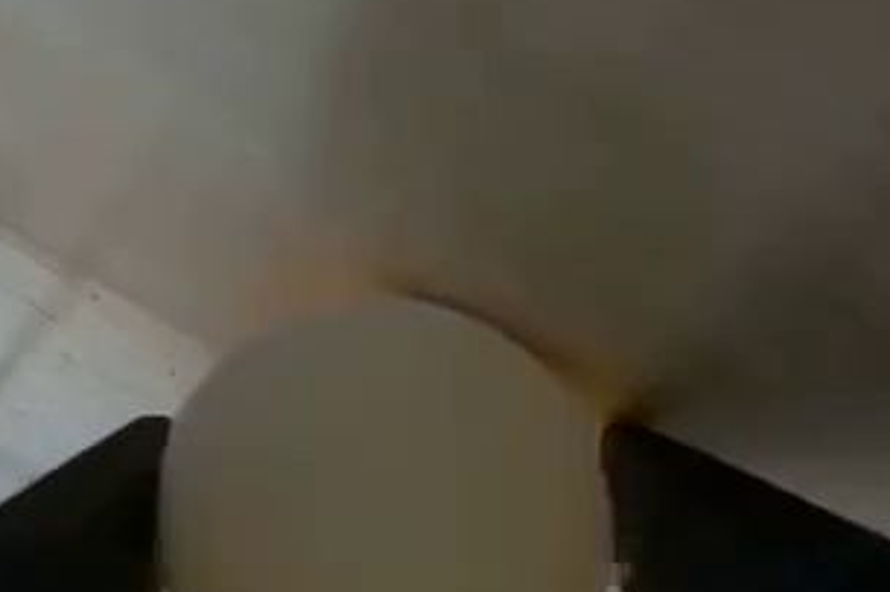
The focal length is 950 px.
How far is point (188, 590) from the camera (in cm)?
9.0
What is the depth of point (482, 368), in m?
0.10
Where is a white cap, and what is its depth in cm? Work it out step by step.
Location: (386, 511)
Edge pixels: (159, 520), (608, 520)
Apparent span = 608 − 159 = 449 px
True span ≈ 4.4 cm
Depth = focal length × true span / apparent span = 950 × 4.4 / 449 = 9.3 cm
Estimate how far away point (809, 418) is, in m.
0.09
